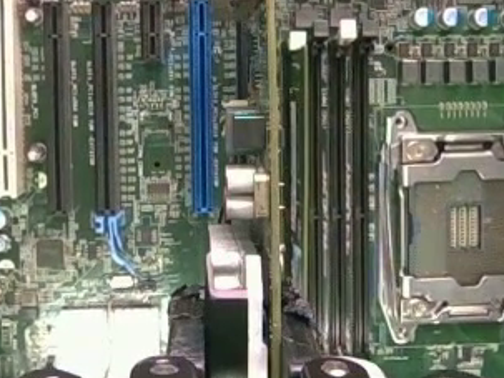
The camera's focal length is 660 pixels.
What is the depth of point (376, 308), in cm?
29.0
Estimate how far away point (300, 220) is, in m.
0.285
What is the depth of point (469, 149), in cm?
28.6
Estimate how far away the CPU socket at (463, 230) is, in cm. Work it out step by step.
Physical size: about 8.4 cm
Edge pixels: (460, 134), (466, 322)
Size in the image = sqrt((466 - 460)^2 + (322 - 134)^2) = 188 px
Distance = focal length * physical size / size in the image = 660 * 8.4 / 188 = 29.5 cm
